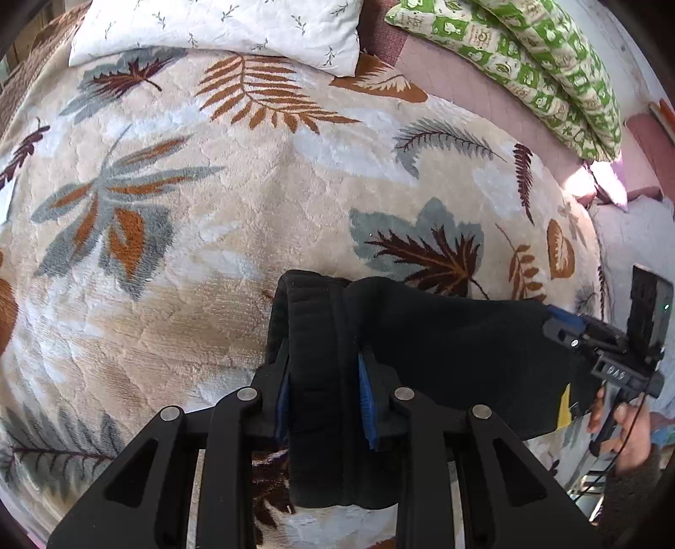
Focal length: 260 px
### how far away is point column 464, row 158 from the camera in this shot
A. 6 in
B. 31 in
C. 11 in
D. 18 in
C

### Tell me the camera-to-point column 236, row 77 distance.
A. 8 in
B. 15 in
A

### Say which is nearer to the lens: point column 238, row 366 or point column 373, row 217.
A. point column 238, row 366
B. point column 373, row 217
A

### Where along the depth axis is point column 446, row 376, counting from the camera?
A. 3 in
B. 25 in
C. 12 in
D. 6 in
D

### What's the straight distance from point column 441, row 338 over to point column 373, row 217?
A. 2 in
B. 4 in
B

